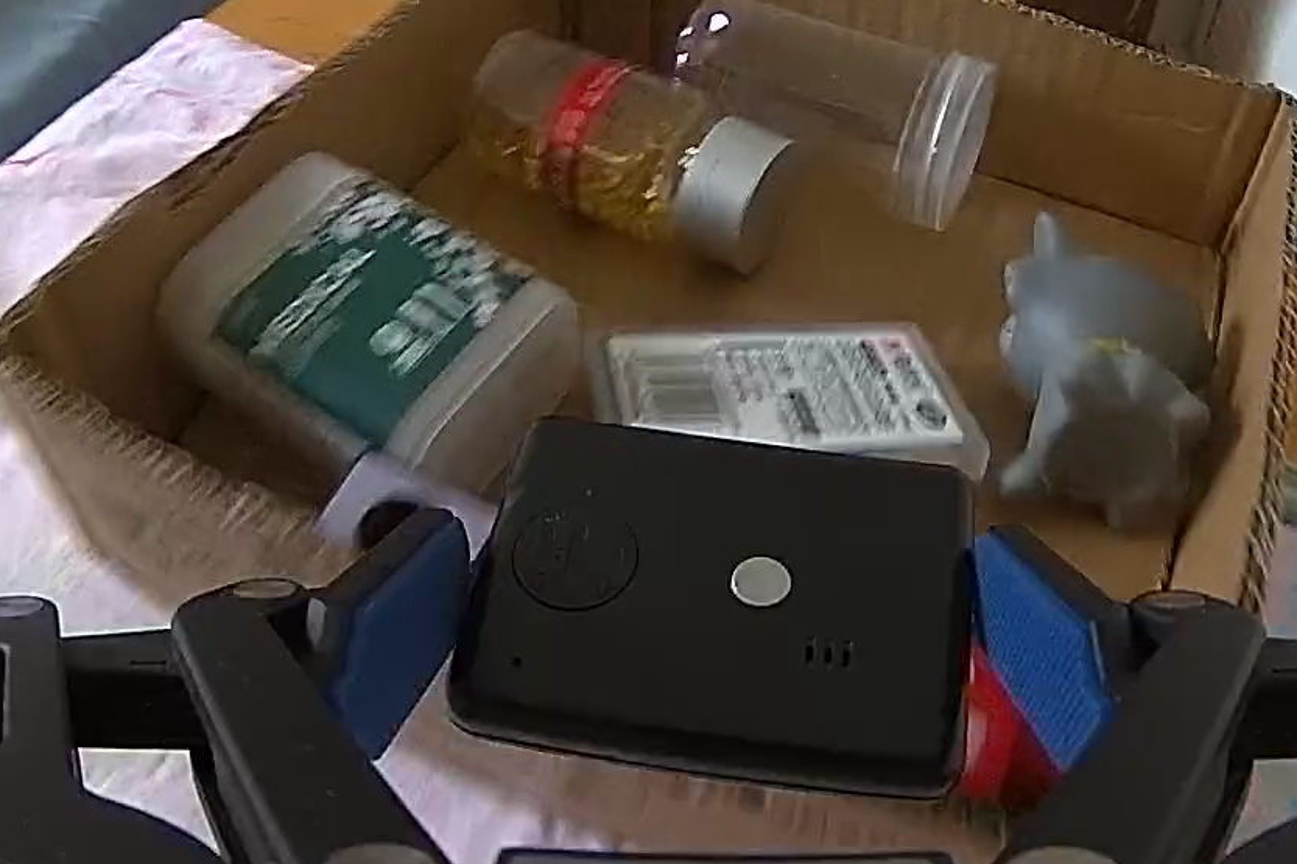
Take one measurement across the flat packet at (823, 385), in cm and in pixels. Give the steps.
True size ≈ 8.8 cm
Endpoints: (603, 348), (972, 411)
Size in pixels = sqrt((972 - 603)^2 + (411 - 348)^2) = 374 px
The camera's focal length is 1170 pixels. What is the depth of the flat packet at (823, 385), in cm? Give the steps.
Distance = focal length * true size / size in pixels = 1170 * 8.8 / 374 = 27.5 cm
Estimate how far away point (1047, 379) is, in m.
0.256
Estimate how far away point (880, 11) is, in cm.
35.0
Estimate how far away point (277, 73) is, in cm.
41.2
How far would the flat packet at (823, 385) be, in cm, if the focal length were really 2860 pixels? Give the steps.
Distance = focal length * true size / size in pixels = 2860 * 8.8 / 374 = 67.3 cm
